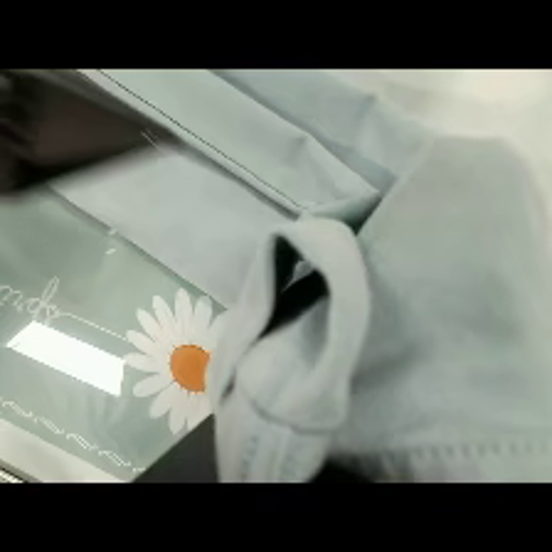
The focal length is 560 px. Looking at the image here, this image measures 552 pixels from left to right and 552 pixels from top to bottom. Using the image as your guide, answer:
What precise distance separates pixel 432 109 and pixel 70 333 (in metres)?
0.328

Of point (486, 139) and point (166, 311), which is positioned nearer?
point (486, 139)

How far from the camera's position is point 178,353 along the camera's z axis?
1.464 feet

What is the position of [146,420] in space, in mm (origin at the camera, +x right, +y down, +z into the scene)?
(-79, 96, 481)

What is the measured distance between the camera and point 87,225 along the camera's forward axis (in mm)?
443

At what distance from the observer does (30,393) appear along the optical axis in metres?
0.514

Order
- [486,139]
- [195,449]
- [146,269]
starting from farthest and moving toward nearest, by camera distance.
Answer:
[146,269] → [486,139] → [195,449]

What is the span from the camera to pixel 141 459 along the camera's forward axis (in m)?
0.494

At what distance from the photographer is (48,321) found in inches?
18.99

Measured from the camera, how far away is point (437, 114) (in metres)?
0.323

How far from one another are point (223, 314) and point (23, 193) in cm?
18.9

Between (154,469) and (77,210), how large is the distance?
34.4 centimetres

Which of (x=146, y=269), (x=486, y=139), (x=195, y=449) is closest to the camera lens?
(x=195, y=449)

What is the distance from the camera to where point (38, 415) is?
0.517m

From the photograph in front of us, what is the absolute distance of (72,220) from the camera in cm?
44.5

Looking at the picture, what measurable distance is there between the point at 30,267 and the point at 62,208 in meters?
0.063

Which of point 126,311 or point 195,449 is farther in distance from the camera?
point 126,311

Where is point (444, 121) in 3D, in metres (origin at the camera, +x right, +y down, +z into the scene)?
(0.117, -0.106, 0.323)

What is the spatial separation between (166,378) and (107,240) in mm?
119

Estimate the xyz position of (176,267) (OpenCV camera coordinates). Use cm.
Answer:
(-4.8, -3.0, 42.5)

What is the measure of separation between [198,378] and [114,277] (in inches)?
4.09

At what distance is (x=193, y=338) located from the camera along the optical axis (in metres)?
0.436
